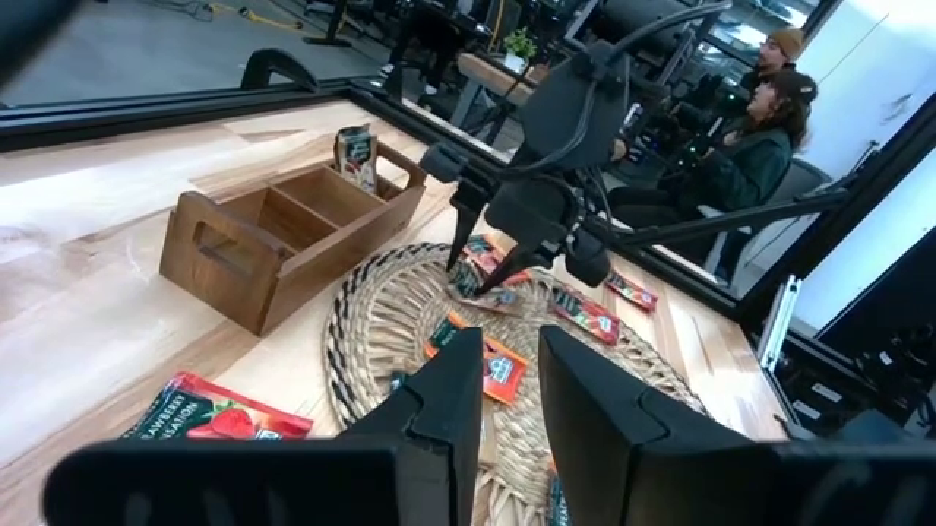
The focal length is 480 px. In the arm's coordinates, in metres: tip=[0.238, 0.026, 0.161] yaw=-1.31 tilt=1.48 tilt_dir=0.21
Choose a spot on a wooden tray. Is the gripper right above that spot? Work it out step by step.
Wooden tray: at (258, 249)
Going straight down, the gripper lands: below the picture
Offset right in the picture ~ -0.097 m
Offset up in the picture ~ 0.154 m
Picture right, in the arm's axes = (cos(yaw), sin(yaw)) = (cos(-1.31), sin(-1.31)) = (0.258, -0.966)
Picture up, in the arm's axes = (-sin(yaw), cos(yaw)) = (0.966, 0.258)
Move = offset right * picture right + offset up * picture up = -0.097 * (0.258, -0.966) + 0.154 * (0.966, 0.258) = (0.124, 0.133) m
New position = tip + move = (0.238, 0.026) + (0.124, 0.133) = (0.362, 0.159) m
Length of the move = sqrt(0.124**2 + 0.133**2) = 0.182 m
Lined up (within 0.02 m)? 0.182 >= 0.02, so no
